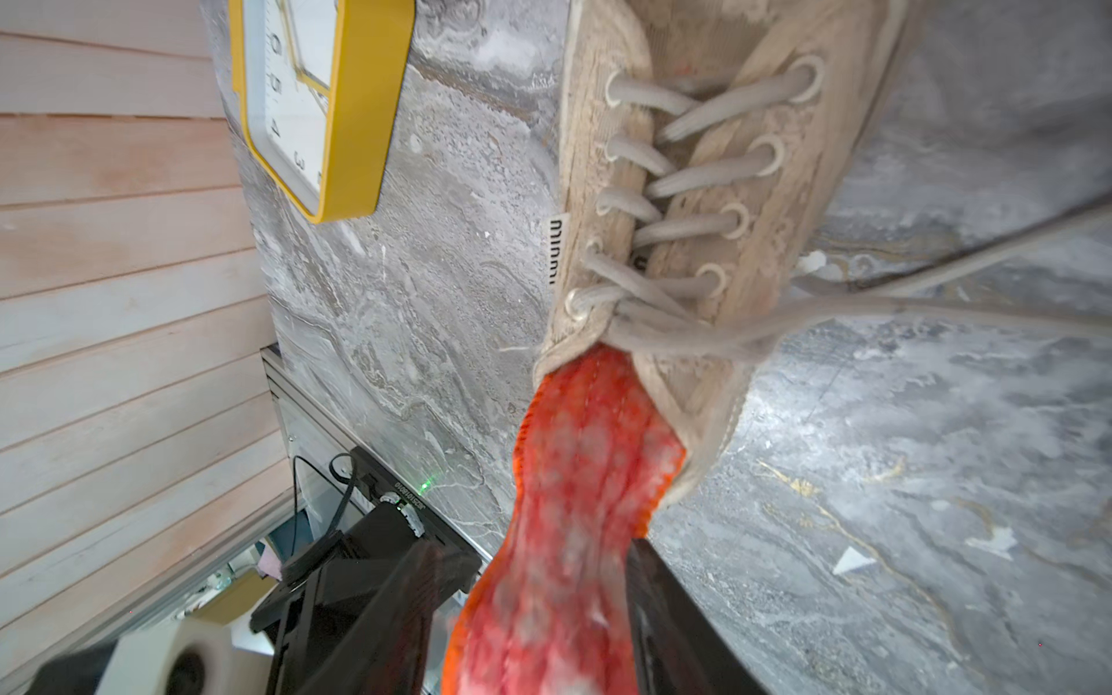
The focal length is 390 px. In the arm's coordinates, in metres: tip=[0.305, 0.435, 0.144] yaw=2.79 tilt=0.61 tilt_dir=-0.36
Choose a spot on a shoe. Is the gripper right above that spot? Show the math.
Shoe: at (692, 180)
Where the gripper would land: (687, 356)
Error right in the image ≈ 0.005 m
Error up in the image ≈ 0.079 m
Image right, in the arm's axes = (cos(yaw), sin(yaw)) = (cos(2.79), sin(2.79)) = (-0.939, 0.344)
Image up, in the arm's axes = (-sin(yaw), cos(yaw)) = (-0.344, -0.939)
Move = error right * image right + error up * image up = 0.005 * (-0.939, 0.344) + 0.079 * (-0.344, -0.939) = (-0.032, -0.072) m
Goal = tip + move = (0.305, 0.435) + (-0.032, -0.072) = (0.273, 0.363) m
Distance to move = sqrt((-0.032)^2 + (-0.072)^2) = 0.079 m
Lined up (within 0.02 m)? 0.079 >= 0.02, so no
